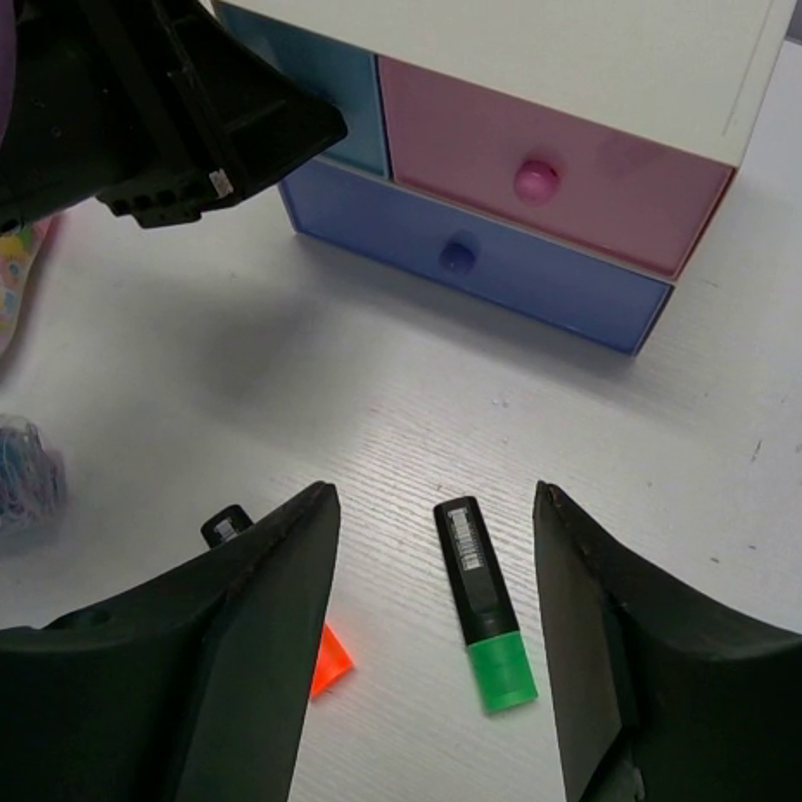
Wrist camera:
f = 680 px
Question: By how much, and which way, is the green-ended black marker seen at (x=488, y=621) off to the side of the gripper? A rough figure will do.
Answer: The side-to-side move that centers the gripper on the green-ended black marker seen at (x=488, y=621) is 18mm right.

Question: Along the approach axis only, how far from the fingertips to the blue drawer seen at (x=500, y=263)? A rough figure will do.
Answer: The along-axis distance from the fingertips to the blue drawer seen at (x=500, y=263) works out to 222mm.

Question: Which way is the blue drawer seen at (x=500, y=263) from the gripper, left or right?
Answer: To reach the blue drawer seen at (x=500, y=263), the hand has to go right.

Question: How far does the hand have to reach forward to get level with the green-ended black marker seen at (x=488, y=621)? A rough figure will do.
Answer: Along the gripper's pointing direction, the green-ended black marker seen at (x=488, y=621) lies ahead of the fingertips by 52mm.

